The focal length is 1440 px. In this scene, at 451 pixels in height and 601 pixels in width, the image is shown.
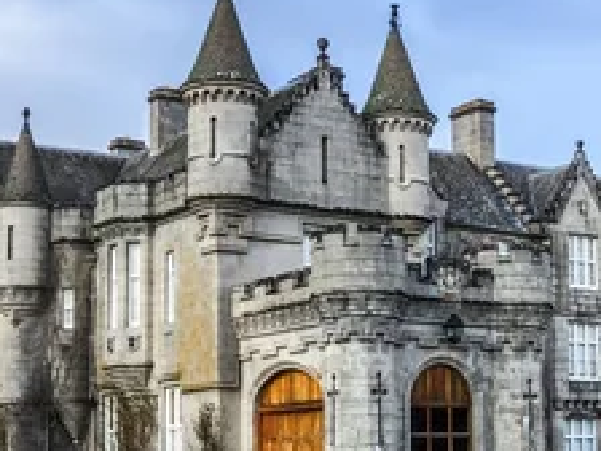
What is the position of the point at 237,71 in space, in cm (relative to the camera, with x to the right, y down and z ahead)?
(-149, -368, 3488)

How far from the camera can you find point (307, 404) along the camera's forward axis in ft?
103

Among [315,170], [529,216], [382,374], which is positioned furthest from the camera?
[529,216]

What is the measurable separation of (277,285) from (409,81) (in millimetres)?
8067

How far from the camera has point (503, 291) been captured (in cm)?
3202

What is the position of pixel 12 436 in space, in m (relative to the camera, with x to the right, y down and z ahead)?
(-7.69, 5.64, 38.72)

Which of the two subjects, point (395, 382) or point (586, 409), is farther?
point (586, 409)

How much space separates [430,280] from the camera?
31.1 metres

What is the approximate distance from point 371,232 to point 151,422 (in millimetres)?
9612

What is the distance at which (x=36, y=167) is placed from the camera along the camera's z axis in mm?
40037

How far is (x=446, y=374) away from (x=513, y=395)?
5.88 ft

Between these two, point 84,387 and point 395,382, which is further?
point 84,387

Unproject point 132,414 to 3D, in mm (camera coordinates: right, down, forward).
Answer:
(-4281, 4845, 36908)

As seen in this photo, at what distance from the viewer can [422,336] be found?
100ft

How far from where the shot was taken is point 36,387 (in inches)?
1541

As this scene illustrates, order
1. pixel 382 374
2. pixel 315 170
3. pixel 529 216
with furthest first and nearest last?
pixel 529 216, pixel 315 170, pixel 382 374

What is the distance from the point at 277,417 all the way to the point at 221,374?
1.96m

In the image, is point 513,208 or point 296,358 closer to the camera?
point 296,358

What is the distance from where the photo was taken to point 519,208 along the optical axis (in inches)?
1687

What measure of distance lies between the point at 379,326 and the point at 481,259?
4070 millimetres

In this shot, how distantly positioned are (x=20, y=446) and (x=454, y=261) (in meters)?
14.1

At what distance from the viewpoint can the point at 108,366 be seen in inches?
1474

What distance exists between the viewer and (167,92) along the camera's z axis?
41.4 m
